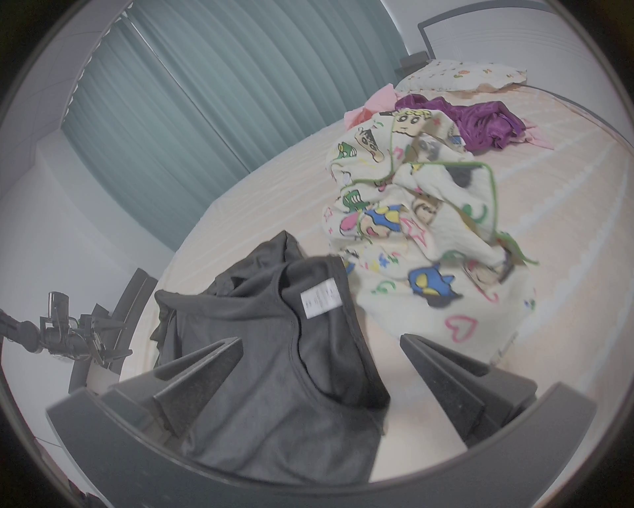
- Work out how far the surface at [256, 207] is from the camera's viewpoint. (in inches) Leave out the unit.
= 19
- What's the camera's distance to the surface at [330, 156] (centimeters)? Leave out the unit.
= 26
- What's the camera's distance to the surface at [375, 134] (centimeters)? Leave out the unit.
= 15
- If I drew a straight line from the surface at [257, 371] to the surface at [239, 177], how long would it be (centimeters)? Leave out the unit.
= 167
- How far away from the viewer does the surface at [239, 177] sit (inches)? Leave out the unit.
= 56
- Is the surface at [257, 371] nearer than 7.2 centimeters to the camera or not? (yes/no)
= no
